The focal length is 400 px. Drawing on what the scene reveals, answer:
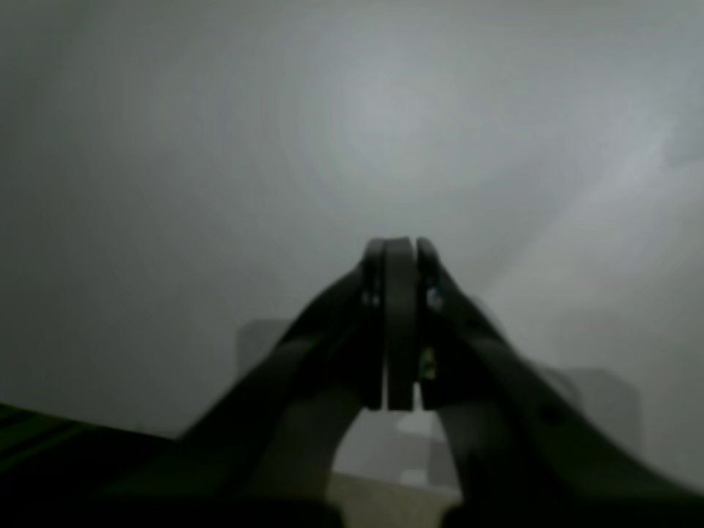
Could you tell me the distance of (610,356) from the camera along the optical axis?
0.543 feet

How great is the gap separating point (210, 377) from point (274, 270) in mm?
77

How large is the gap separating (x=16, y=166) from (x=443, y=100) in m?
0.283

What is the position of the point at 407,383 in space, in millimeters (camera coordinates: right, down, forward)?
(13, 28, 93)

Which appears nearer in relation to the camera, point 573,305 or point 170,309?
point 573,305

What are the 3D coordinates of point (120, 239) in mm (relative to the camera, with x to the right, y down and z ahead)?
(-139, -15, 258)

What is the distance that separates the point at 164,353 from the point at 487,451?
22.9cm

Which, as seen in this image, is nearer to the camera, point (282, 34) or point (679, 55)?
point (679, 55)

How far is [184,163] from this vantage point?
0.779ft

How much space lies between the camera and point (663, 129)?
15.3 centimetres

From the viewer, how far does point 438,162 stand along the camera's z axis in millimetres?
186

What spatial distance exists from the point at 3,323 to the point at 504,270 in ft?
1.092

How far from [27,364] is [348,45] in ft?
0.965

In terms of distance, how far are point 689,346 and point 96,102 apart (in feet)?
1.123

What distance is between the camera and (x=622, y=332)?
163mm

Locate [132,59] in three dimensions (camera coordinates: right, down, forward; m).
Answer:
(-0.127, -0.119, 0.246)

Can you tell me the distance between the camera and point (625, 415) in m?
0.164

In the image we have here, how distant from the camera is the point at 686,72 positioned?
0.491ft

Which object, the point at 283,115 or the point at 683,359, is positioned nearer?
the point at 683,359

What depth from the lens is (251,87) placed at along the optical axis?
21.8 centimetres

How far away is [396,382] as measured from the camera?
0.094 meters
